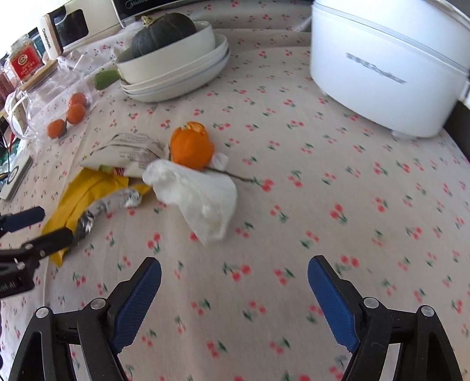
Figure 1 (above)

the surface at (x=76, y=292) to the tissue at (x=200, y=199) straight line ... 15 cm
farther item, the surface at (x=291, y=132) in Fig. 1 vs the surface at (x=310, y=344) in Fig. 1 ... the surface at (x=291, y=132) in Fig. 1
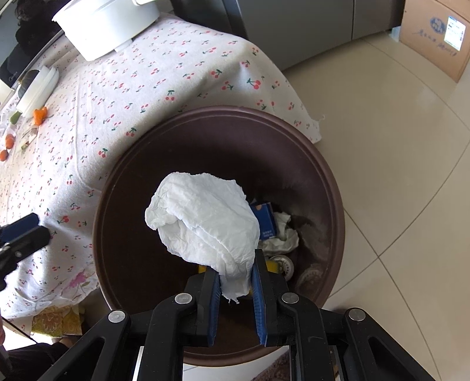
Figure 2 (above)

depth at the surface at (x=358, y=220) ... 36 cm
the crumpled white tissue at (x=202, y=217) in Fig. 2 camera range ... 11 cm
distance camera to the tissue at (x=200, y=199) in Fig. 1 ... 15 cm
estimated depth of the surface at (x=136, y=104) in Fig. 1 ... 28 cm
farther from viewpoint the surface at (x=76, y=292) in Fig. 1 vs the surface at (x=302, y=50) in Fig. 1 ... the surface at (x=302, y=50) in Fig. 1
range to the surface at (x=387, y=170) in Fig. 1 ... 16 cm
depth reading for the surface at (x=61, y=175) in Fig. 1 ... 23 cm
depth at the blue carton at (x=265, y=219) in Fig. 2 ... 33 cm
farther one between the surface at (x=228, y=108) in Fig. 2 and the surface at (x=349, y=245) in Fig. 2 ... the surface at (x=349, y=245) in Fig. 2
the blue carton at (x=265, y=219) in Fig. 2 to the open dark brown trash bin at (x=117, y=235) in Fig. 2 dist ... 22 cm
